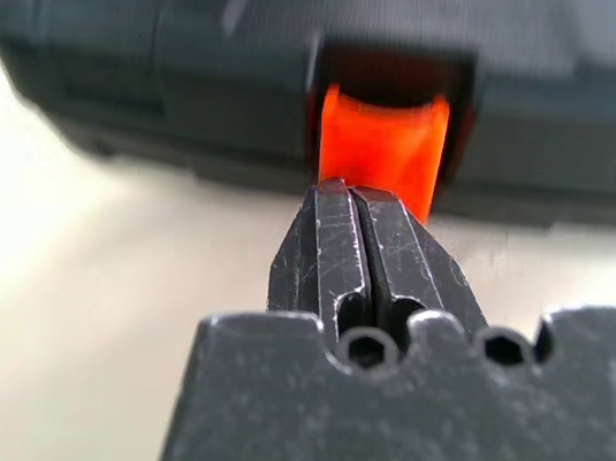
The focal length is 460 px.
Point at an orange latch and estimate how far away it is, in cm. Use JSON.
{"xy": [379, 147], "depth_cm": 9.9}
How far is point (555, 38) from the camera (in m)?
0.104
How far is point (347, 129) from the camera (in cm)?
10.1
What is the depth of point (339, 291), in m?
0.062
